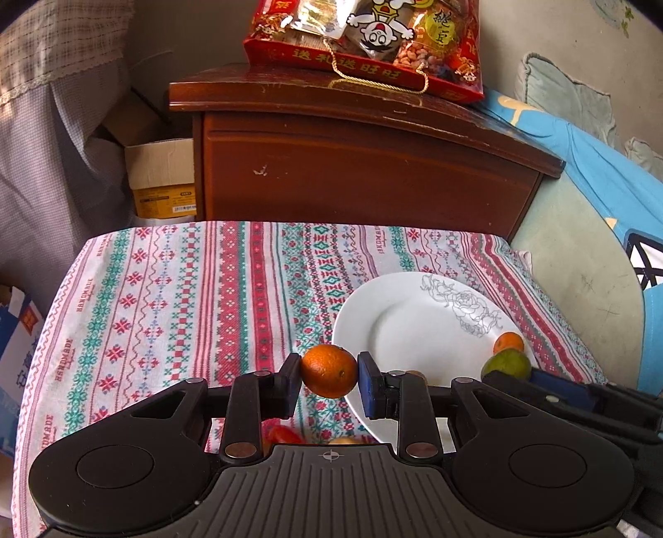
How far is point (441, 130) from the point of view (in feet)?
0.928

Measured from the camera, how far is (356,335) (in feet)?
0.818

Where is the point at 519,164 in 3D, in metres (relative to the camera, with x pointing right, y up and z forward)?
(0.249, 0.162, 0.335)

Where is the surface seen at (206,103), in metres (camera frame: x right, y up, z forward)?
(-0.117, 0.169, 0.233)

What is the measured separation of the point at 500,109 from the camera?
1.451ft

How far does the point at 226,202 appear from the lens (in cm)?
32.5

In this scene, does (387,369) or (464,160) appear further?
(464,160)

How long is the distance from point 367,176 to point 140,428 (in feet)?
1.064

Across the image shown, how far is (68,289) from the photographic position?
227 mm

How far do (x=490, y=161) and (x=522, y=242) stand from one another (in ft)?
0.548

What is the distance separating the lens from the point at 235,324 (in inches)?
9.80

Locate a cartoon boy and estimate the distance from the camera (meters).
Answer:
[373,42], 0.364 meters

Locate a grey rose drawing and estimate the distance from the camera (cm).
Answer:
(468,308), 30.2 cm

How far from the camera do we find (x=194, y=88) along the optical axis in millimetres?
220

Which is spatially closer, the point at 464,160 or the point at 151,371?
the point at 151,371

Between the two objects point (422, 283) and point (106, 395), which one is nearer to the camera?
point (106, 395)

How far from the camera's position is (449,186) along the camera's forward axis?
35.0 cm

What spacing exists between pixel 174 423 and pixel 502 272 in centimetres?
41.3

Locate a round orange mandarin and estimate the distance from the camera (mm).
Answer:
(329,371), 135 mm

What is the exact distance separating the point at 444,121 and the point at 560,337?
28.2 cm

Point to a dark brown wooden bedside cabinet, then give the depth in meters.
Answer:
[356, 166], 0.318 meters
